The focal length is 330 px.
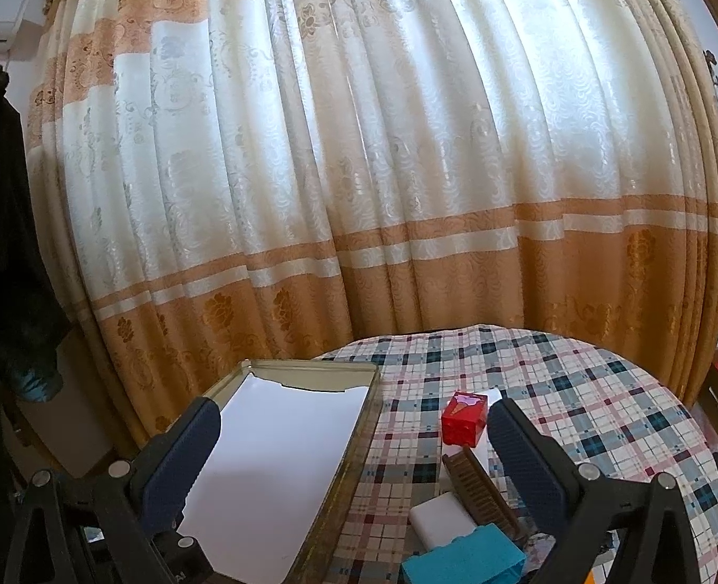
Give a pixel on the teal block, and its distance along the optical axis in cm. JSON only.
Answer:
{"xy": [463, 571], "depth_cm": 12.1}

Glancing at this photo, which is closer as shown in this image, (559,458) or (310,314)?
(559,458)

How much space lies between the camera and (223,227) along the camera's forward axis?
0.69 metres

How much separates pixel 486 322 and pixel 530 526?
399 millimetres

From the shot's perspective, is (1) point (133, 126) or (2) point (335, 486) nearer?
(2) point (335, 486)

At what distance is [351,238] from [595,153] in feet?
1.68

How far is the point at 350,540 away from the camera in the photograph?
20.0cm

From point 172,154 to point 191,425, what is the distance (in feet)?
2.37

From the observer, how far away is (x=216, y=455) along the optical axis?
0.976 feet

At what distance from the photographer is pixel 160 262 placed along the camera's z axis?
2.282 feet

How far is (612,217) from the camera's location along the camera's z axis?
47.3 centimetres

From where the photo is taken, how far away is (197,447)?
8.2cm

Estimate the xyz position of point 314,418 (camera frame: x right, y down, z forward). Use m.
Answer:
(-0.052, 0.148, 0.358)

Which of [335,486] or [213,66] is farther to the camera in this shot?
[213,66]

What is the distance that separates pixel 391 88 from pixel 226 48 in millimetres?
366

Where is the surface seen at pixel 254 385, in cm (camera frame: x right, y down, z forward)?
(-14.5, 12.9, 41.9)

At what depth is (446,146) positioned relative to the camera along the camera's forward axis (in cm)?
48.8

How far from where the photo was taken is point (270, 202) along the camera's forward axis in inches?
24.51
